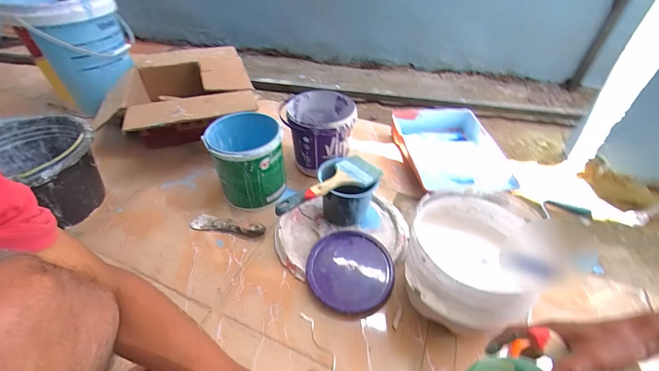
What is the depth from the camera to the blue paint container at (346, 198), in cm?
73.2
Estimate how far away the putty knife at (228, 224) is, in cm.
73.7
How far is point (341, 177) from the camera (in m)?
0.649
